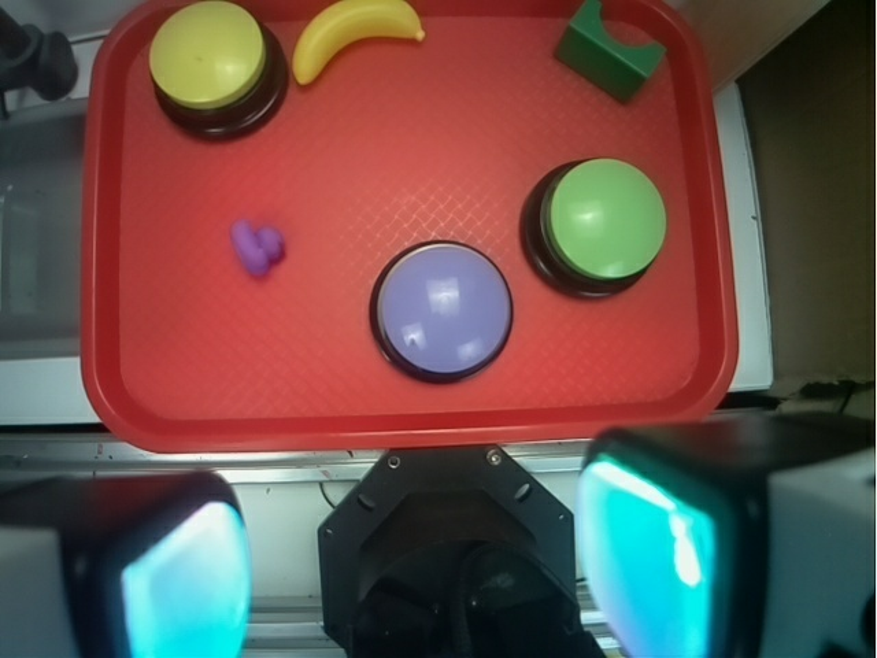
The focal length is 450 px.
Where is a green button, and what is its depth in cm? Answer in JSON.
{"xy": [604, 220], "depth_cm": 25.6}
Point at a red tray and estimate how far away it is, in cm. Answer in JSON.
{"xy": [410, 418], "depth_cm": 27.9}
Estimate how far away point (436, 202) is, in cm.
28.9
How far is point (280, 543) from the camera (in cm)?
27.7
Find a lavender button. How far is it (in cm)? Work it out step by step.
Position in the image: (441, 307)
Edges: (374, 312), (511, 312)
Apparent size = 511 - 374 = 137 px
Real size ≈ 7.8 cm
Distance = focal length · real size / apparent size = 450 · 7.8 / 137 = 25.6 cm
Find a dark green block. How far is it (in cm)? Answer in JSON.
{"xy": [610, 48], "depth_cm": 26.8}
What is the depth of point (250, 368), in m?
0.279
